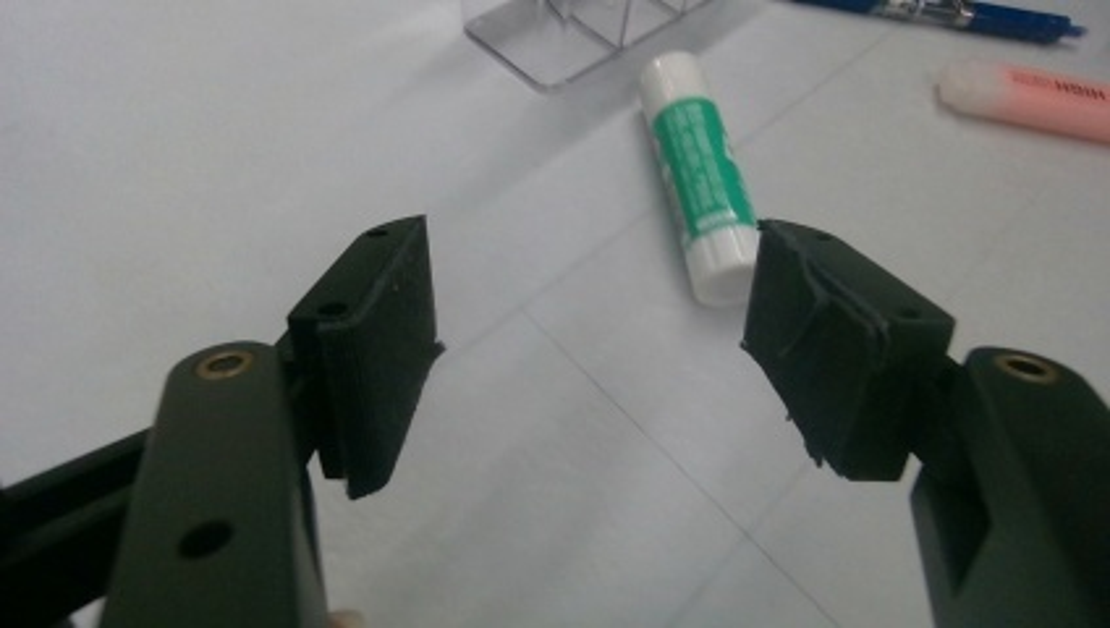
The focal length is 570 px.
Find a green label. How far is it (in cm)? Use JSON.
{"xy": [702, 179], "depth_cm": 18.2}
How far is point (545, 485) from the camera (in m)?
0.154
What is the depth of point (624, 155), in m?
0.217
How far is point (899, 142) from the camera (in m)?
0.230
